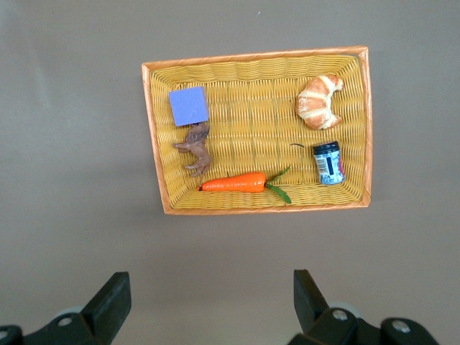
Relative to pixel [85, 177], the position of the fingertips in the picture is lower.
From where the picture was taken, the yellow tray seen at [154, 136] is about 507 millimetres away.
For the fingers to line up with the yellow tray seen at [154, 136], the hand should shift 126 millimetres to the left.
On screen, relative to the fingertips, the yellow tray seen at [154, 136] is higher.
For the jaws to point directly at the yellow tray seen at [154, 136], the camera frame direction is up.
